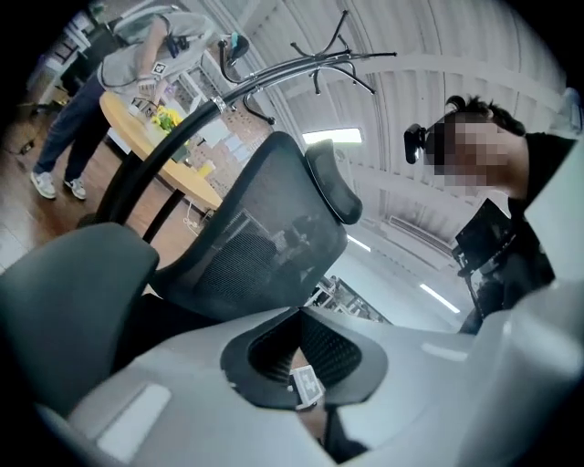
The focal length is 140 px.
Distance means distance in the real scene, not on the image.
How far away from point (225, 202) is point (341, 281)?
412.3 centimetres

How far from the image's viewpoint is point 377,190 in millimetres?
2288

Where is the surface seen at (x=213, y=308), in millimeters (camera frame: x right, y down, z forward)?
(-203, 179, 288)

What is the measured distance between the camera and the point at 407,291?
9.546ft

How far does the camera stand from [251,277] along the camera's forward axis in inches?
12.92

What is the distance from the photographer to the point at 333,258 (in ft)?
1.75

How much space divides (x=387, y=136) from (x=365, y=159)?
1.968ft

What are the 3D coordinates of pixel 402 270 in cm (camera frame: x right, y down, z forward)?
(287.2, 92.2, 310.6)

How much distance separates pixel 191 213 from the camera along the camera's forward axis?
1926 millimetres

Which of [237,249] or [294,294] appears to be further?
[294,294]

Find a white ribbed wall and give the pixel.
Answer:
[439, 36]

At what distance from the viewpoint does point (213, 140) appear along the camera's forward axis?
2.299 ft

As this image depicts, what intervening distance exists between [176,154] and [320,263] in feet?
2.52

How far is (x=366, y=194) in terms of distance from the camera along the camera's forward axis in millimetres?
2594

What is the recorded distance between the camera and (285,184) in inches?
13.31

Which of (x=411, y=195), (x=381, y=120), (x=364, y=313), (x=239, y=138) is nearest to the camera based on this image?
(x=381, y=120)

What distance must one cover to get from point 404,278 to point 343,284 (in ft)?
5.61

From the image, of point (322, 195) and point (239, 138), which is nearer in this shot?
point (322, 195)

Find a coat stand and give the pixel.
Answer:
[339,51]
